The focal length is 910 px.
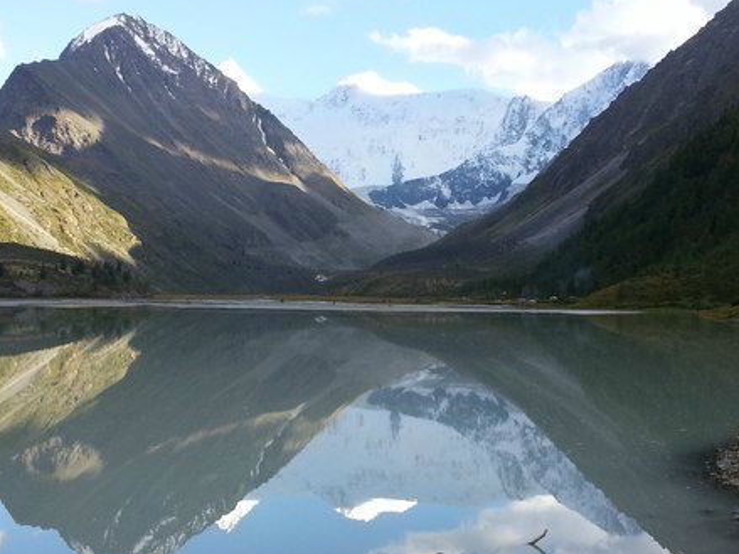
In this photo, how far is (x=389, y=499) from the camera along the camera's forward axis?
32.7m

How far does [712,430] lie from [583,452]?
7.07m

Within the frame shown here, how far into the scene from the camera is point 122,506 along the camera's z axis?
95.4 ft

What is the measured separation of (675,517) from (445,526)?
7.16 metres

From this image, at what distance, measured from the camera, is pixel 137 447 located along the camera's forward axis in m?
39.0

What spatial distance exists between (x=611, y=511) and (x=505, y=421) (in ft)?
58.7

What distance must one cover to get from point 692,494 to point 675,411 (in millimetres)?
17806

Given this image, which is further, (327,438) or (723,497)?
(327,438)

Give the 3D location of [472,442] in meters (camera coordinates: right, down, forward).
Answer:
(4.90, 7.93, 43.36)

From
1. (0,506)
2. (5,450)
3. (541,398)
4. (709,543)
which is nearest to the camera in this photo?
(709,543)

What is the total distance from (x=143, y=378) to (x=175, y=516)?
35.1m

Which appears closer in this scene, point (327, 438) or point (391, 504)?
point (391, 504)

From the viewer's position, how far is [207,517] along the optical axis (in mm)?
29666

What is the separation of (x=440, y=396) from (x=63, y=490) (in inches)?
1215

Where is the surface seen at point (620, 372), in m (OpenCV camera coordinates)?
(17.91, 6.93, 65.27)

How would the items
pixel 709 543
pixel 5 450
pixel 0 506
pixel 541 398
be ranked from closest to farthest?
pixel 709 543 → pixel 0 506 → pixel 5 450 → pixel 541 398

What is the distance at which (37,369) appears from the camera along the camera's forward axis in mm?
65383

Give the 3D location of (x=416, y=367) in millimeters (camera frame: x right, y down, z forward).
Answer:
(3871, 7584, 74963)

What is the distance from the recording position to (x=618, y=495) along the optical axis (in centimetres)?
3202

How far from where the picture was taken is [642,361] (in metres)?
72.3

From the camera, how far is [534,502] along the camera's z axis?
106ft

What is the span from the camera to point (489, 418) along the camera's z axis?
4952 centimetres
